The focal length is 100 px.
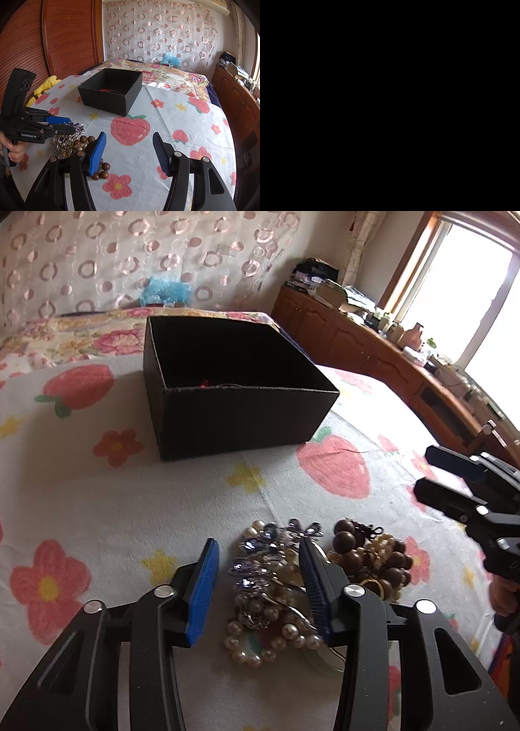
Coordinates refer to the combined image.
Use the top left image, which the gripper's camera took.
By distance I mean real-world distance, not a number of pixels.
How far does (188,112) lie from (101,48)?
2348mm

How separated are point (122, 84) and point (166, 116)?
0.163m

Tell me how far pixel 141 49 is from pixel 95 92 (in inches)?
78.34

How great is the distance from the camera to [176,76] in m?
1.050

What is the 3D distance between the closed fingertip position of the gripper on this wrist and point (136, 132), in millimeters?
62

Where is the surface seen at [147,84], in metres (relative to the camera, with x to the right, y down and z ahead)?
(0.149, -0.211, 0.815)

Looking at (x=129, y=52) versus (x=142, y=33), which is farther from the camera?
(x=129, y=52)

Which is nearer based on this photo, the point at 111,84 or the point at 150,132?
the point at 150,132

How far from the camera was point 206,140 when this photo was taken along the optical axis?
162 mm

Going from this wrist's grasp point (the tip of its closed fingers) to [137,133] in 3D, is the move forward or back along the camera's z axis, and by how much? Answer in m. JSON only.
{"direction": "forward", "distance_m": 0.058}

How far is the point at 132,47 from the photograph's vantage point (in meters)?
1.794

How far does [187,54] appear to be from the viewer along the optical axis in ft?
4.804

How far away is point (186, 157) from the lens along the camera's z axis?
0.221 feet

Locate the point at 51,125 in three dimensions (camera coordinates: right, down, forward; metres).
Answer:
(-0.127, 0.026, 0.126)

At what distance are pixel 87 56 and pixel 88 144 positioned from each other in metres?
1.289

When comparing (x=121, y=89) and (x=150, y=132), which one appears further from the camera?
(x=121, y=89)

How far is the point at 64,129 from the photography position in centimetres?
14.8

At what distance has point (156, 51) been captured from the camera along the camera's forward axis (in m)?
1.697

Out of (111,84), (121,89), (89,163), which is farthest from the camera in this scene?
(111,84)

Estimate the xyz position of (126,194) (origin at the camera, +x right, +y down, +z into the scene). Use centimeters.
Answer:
(-0.5, 12.2, 10.5)

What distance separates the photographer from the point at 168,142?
0.557 feet

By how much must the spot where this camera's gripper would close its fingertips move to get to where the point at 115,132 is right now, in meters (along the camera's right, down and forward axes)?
(-0.028, 0.009, 0.059)

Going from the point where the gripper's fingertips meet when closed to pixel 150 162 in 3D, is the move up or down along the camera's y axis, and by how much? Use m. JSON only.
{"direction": "down", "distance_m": 0.049}

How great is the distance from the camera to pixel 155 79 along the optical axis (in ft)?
3.155

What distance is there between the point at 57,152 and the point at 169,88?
892 mm

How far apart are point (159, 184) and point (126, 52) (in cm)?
224.3

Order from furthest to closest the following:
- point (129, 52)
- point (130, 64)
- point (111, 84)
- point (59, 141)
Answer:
point (129, 52)
point (130, 64)
point (111, 84)
point (59, 141)
